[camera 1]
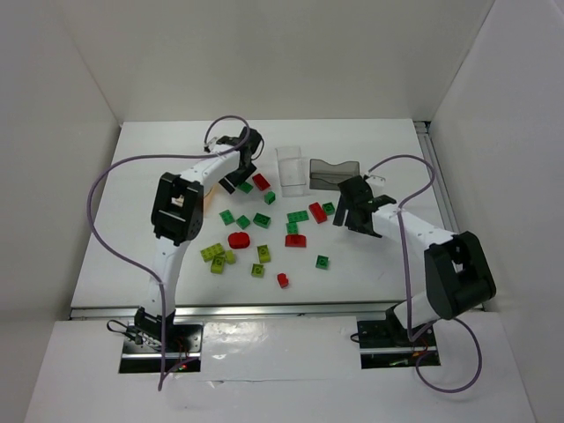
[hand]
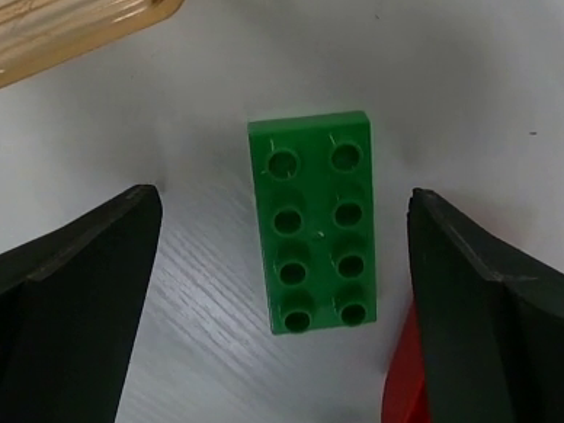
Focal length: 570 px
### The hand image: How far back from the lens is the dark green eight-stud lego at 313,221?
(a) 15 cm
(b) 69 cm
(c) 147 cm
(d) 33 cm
a

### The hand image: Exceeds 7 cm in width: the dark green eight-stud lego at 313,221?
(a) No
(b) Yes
a

